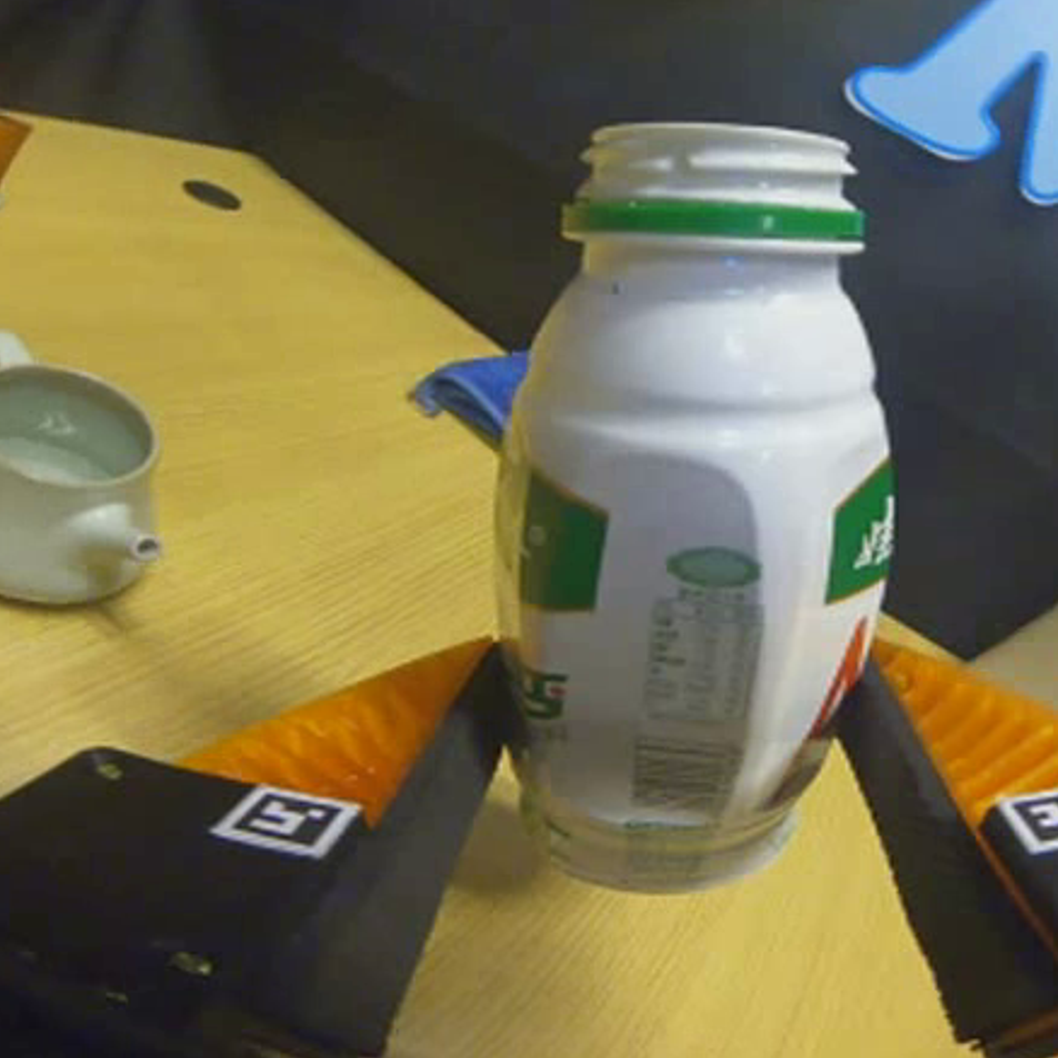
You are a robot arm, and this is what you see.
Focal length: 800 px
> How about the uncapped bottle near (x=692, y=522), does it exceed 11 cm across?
no
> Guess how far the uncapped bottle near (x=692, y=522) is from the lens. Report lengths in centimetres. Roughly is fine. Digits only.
10
